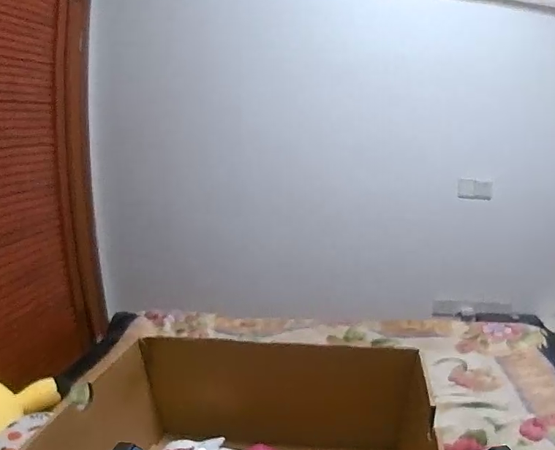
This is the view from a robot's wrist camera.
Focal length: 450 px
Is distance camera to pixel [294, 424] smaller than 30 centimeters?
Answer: No.
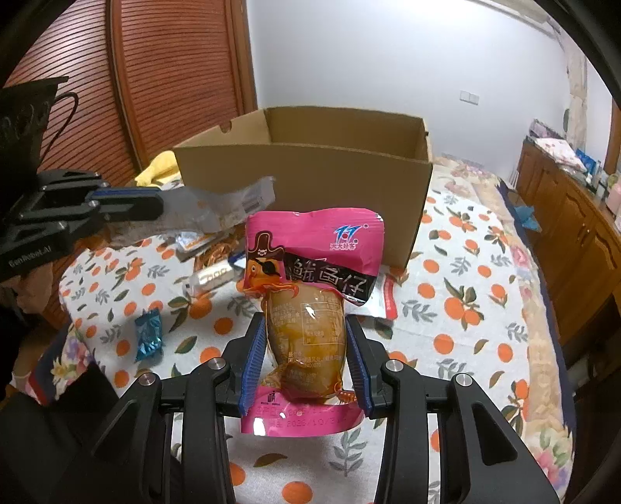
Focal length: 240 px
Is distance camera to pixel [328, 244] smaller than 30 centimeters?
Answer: Yes.
